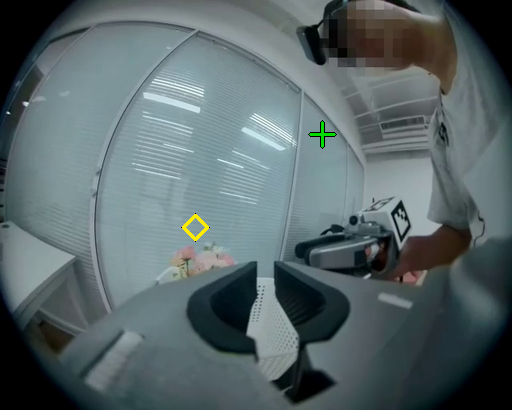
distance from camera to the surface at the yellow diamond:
56.2 centimetres.
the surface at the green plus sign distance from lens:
113.2 centimetres.
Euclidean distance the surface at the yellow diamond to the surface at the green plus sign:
145.5 centimetres.
